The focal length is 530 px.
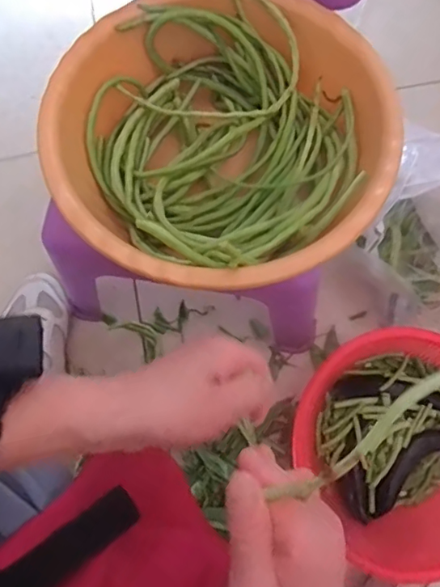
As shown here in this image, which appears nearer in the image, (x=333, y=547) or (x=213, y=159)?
(x=333, y=547)

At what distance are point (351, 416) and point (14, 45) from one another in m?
0.770

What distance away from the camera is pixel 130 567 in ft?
1.493

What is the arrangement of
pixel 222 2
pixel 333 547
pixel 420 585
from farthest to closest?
pixel 420 585 → pixel 222 2 → pixel 333 547

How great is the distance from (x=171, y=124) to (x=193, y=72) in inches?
2.49

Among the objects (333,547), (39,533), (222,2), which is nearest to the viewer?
(333,547)

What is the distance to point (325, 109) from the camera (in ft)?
1.703

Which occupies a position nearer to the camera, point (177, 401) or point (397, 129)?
point (177, 401)

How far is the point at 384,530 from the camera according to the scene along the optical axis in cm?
71.9

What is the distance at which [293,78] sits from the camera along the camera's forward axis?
0.498m

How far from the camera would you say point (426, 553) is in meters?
0.677

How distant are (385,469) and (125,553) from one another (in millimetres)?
379

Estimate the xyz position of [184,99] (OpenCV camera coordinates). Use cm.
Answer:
(-3.7, -20.1, 53.0)

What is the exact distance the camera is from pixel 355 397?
2.406 feet

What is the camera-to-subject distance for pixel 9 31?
847mm

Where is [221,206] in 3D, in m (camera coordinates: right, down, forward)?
(0.002, -0.085, 0.509)

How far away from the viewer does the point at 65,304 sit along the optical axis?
30.29 inches

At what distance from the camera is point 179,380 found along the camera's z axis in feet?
1.094

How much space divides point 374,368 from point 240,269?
409mm

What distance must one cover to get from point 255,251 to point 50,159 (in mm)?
183

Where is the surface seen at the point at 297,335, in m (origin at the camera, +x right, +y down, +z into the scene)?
(0.109, 0.056, 0.751)

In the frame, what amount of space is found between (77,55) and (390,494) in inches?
24.83

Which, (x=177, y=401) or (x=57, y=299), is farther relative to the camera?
(x=57, y=299)
